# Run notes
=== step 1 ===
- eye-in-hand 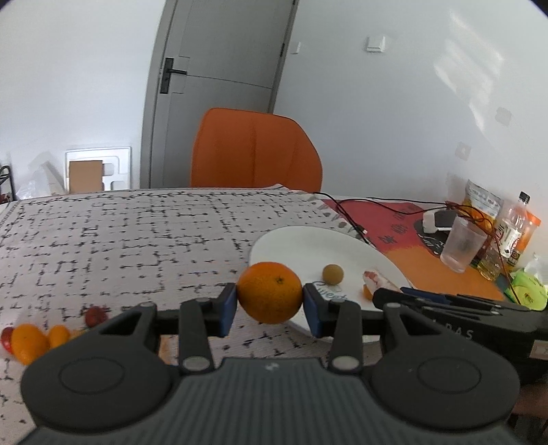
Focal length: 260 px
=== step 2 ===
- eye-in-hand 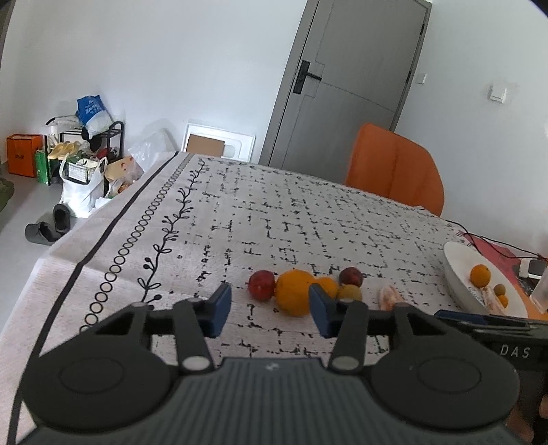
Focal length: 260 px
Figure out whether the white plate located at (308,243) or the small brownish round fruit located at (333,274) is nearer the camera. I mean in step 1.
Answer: the small brownish round fruit
